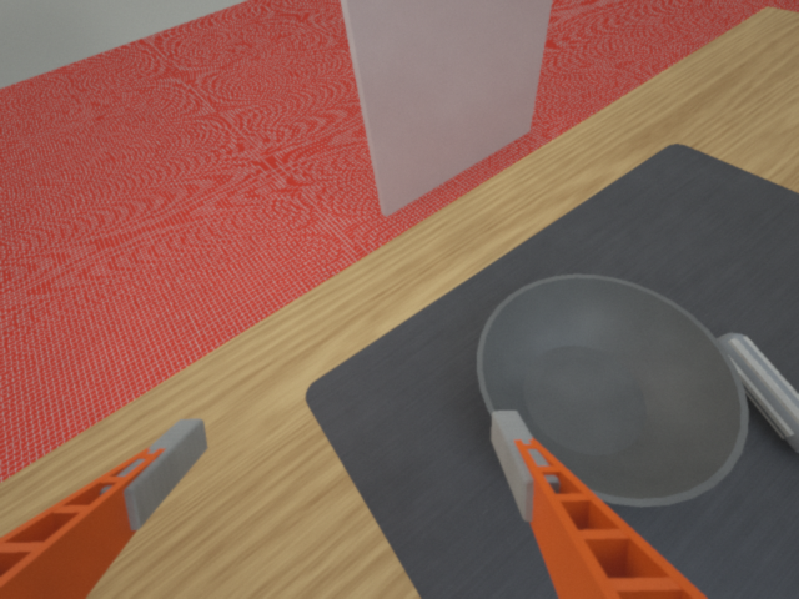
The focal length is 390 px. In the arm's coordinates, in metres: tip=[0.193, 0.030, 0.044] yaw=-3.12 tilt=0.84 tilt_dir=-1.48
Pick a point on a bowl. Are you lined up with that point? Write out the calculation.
Bowl: pixel (616, 387)
Spot straight below the gripper: (387, 486)
Offset right in the picture ≈ 0.139 m
Offset up in the picture ≈ 0.049 m
Picture right, in the arm's axes = (cos(yaw), sin(yaw)) = (cos(-3.12), sin(-3.12)) = (-1.000, -0.022)
Picture up, in the arm's axes = (-sin(yaw), cos(yaw)) = (0.022, -1.000)
Move = offset right · picture right + offset up · picture up = 0.139 · (-1.000, -0.022) + 0.049 · (0.022, -1.000) = (-0.138, -0.052) m
Target = tip + move = (0.193, 0.030) + (-0.138, -0.052) = (0.055, -0.022) m
Distance to move = √((-0.138)² + (-0.052)²) = 0.147 m
Lined up (within 0.02 m)? 0.147 ≥ 0.02, so no
